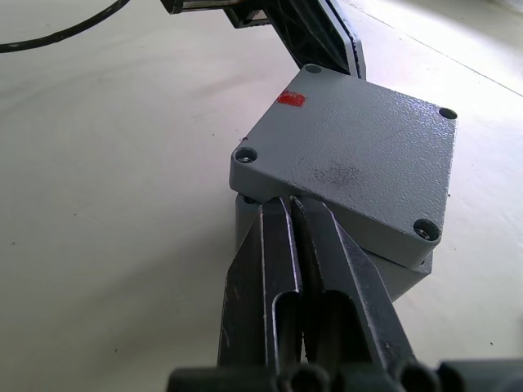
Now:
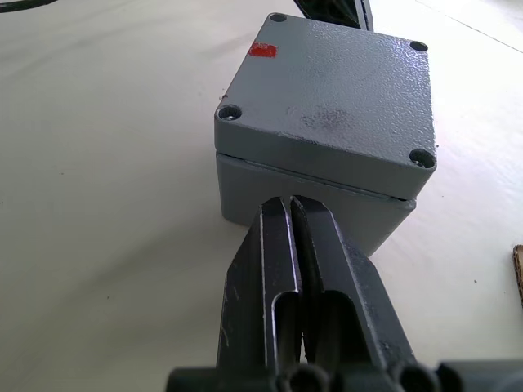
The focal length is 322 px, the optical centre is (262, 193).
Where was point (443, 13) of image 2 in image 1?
[454, 55]
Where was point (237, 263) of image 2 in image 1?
on the gripper
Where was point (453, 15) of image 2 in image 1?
[464, 58]
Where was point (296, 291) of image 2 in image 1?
on the gripper
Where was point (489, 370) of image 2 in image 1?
on the gripper
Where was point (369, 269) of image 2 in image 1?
on the gripper
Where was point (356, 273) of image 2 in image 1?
on the gripper
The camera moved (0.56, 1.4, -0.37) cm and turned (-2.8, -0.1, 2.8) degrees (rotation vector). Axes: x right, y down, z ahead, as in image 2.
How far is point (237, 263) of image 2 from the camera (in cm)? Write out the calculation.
Same point in image 1: it moves with the camera, so can't triangulate
Depth ≈ 7.4 cm
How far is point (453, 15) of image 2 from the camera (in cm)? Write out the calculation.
Same point in image 1: (464, 58)
Lens distortion: small
With the camera's turn undone = (464, 58) rotated by (2.8, 0.1, -2.8) degrees = (462, 29)
Disparity in y = 29 - 15 = 14 px
Pixels from centre = 29 - 193 = -164 px
Depth = (focal length * move down - pixels from centre * move ahead) / disparity = (322 * 1.4 - (-164) * (-0.37)) / 14 = (450.8 - 60.68) / 14 = 390.12 / 14 = 27.9 cm
